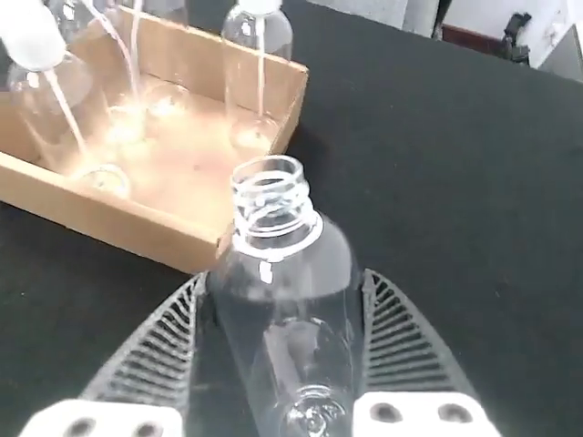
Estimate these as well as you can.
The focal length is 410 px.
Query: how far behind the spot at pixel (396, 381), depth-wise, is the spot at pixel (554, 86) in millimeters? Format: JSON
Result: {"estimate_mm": 263}
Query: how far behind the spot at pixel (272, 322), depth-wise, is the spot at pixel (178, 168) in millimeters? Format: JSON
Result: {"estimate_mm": 163}
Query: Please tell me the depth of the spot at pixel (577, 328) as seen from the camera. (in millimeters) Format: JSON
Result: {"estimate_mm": 240}
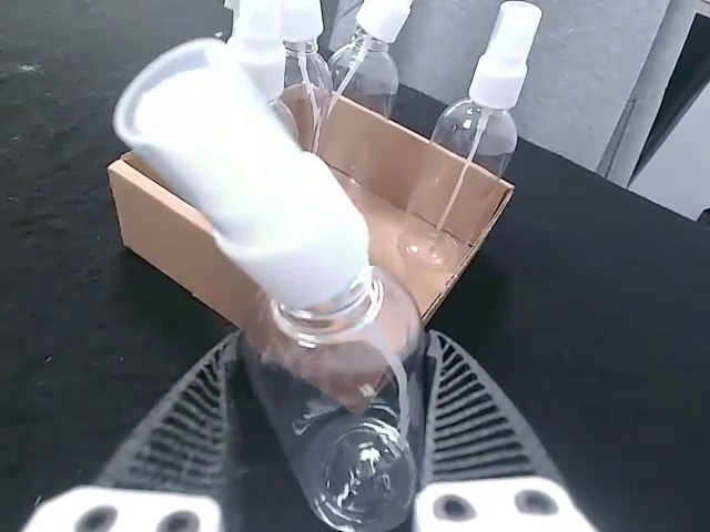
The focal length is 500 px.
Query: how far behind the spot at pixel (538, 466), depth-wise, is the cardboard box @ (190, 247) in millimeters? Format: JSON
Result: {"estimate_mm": 139}
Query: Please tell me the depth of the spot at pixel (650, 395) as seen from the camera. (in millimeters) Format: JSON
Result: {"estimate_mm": 258}
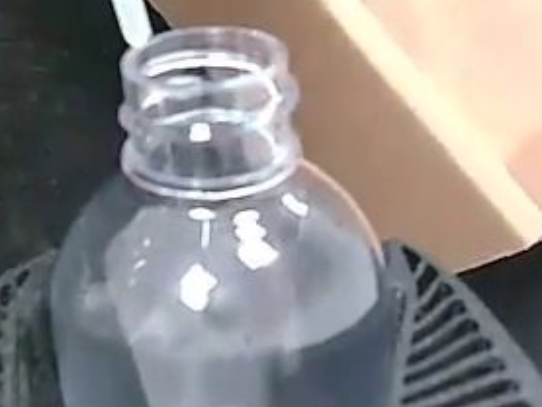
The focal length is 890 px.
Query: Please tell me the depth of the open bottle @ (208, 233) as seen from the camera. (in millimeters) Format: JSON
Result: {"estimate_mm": 104}
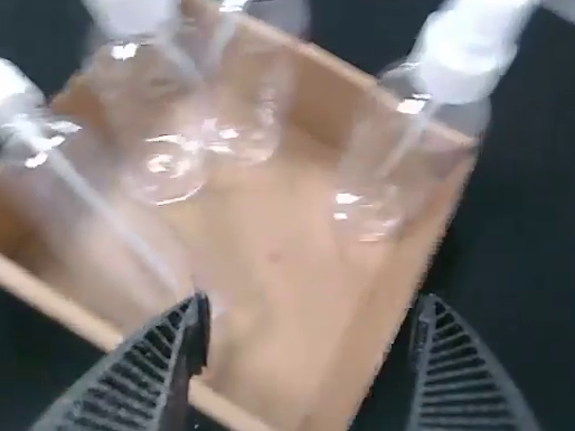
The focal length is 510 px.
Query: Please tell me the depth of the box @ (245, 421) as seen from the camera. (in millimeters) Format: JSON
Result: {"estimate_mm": 161}
